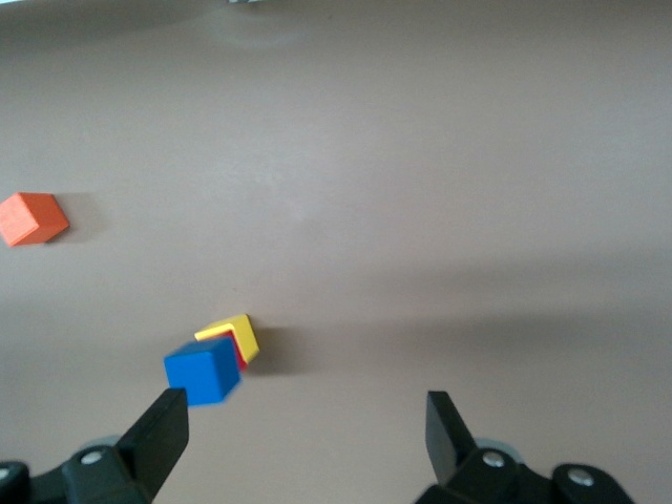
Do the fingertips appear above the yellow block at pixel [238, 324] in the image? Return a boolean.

False

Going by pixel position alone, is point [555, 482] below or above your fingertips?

Below

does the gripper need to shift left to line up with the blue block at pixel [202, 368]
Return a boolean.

True

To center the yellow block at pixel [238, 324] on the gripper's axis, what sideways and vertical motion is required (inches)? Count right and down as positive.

[-4.2, 2.5]

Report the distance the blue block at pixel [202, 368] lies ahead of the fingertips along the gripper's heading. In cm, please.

21.5

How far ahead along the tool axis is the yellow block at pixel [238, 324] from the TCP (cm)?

32.3

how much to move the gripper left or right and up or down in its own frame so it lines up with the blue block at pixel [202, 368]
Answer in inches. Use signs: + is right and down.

[-4.6, 2.9]

